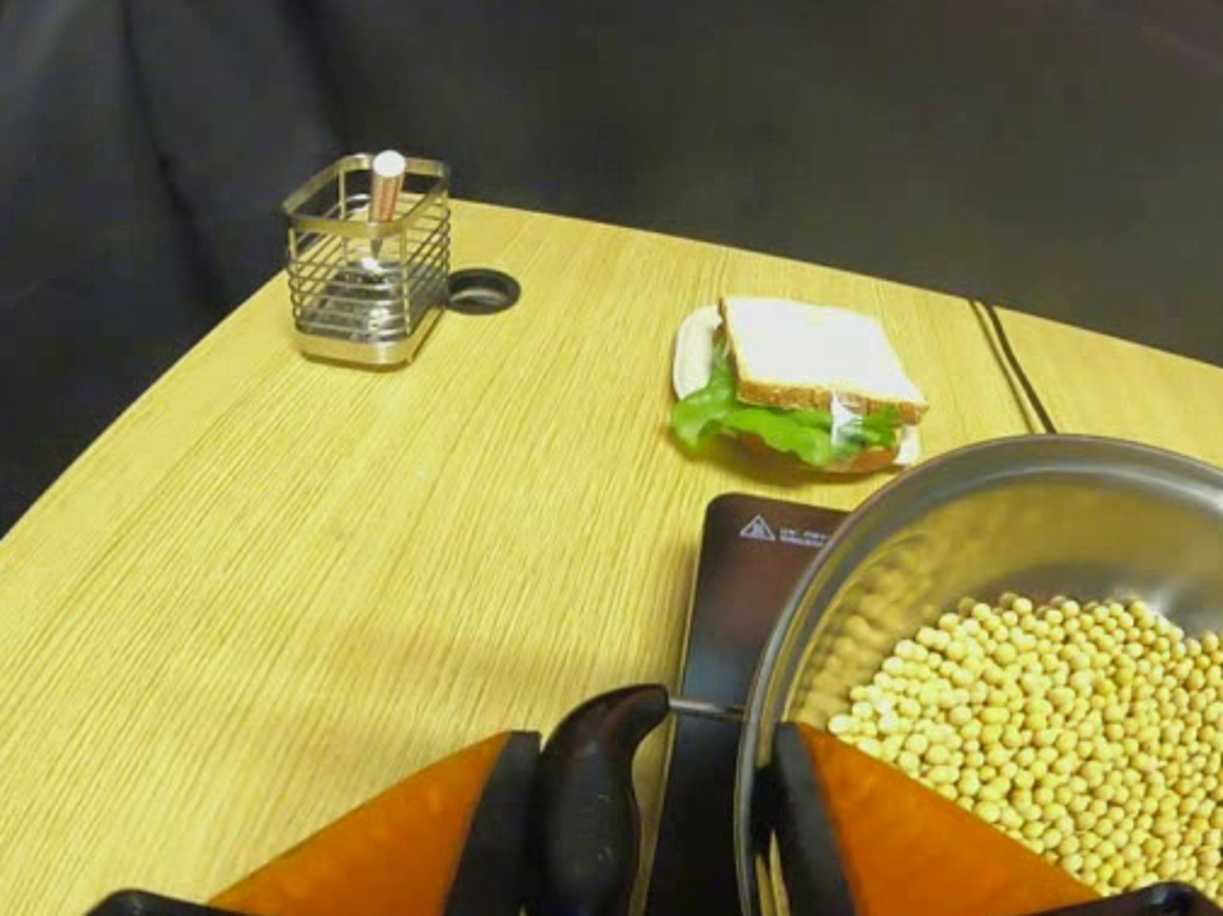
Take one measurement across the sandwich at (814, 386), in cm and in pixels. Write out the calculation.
True size: about 14.2 cm
Edges: (674, 363), (925, 405)
Apparent size = sqrt((925 - 674)^2 + (405 - 363)^2) = 254 px
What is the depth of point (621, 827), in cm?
10.9
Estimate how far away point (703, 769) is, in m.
0.194
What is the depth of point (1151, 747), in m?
0.187
